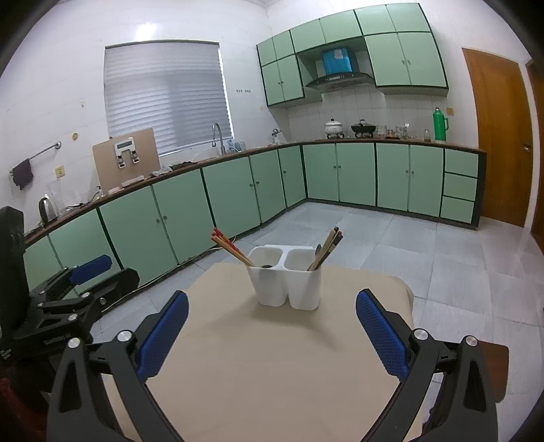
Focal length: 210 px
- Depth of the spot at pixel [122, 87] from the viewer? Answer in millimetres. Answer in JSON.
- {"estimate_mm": 1235}
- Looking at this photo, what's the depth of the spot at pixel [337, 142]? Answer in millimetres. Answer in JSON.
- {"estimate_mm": 2080}
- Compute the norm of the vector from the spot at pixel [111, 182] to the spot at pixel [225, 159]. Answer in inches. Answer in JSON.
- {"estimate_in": 39.1}
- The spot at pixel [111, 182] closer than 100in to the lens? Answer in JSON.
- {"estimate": true}
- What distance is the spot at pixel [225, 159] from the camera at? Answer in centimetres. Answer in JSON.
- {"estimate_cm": 170.3}
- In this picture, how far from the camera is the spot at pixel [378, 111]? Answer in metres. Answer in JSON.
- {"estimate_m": 2.005}
